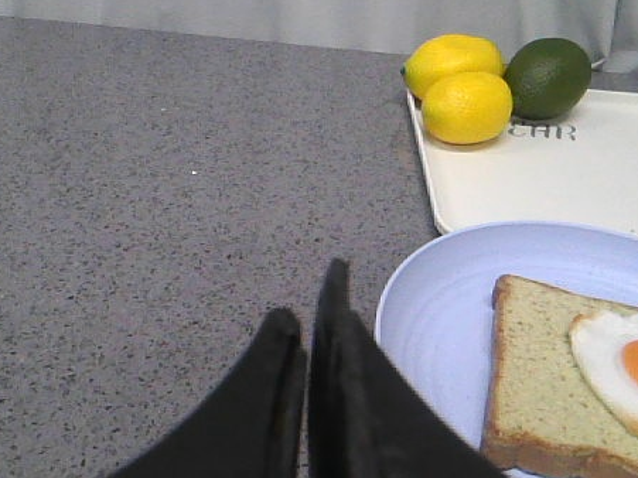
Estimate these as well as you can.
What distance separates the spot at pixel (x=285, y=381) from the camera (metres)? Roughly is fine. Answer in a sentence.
From where the picture was taken, the spot at pixel (x=285, y=381) is about 0.10 m away.
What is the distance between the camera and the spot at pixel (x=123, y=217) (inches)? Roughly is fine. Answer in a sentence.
The distance between the lens and the spot at pixel (x=123, y=217) is 17 in.
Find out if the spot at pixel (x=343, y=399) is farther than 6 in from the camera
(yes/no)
no
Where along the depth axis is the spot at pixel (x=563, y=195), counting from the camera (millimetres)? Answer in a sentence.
The z-distance from the camera to the spot at pixel (x=563, y=195) is 499 mm.
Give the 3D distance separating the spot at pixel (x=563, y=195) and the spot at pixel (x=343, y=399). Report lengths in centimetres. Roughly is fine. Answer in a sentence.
As the crow flies, the spot at pixel (x=563, y=195) to the spot at pixel (x=343, y=399) is 44 cm.
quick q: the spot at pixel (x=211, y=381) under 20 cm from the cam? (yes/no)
no
